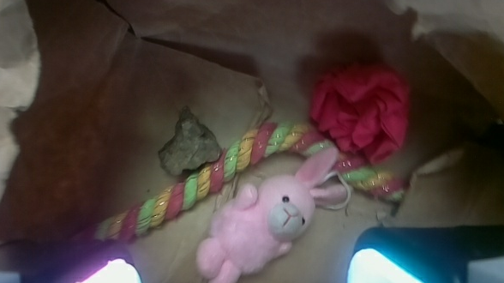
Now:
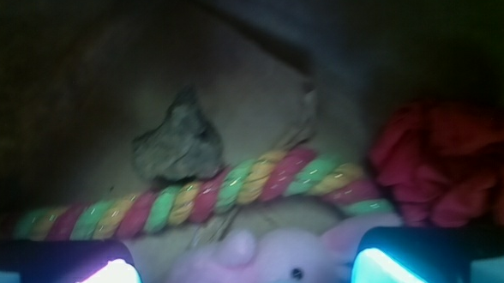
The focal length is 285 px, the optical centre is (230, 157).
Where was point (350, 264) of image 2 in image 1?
[317, 187]
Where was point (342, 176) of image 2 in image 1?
[296, 133]
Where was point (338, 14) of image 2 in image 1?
[263, 31]
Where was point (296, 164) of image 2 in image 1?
[266, 134]
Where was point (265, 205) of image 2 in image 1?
[254, 167]
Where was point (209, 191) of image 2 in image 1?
[218, 169]
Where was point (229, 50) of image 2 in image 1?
[198, 71]
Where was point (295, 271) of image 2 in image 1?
[284, 198]
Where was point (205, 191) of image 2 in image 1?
[215, 170]
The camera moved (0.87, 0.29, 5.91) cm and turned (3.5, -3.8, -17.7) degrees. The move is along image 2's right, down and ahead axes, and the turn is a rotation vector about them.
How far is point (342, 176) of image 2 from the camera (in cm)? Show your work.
Match in image 1: (296, 133)
Lens distortion: small
With the camera's turn undone = (296, 133) rotated by (-3.5, 3.8, 17.7) degrees = (317, 174)
Shift in x = 317 - 342 = -25 px
Pixels from centre = 317 - 230 = 87 px
Depth = (focal length * move right - pixels from centre * move ahead) / shift = (285 * 0.87 - 87 * 5.91) / (-25) = (247.95 - 514.17) / (-25) = -266.22 / (-25) = 10.6 cm
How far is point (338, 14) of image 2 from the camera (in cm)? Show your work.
Match in image 1: (263, 31)
Lens distortion: too large to triangulate
Depth ~ 10.8 cm
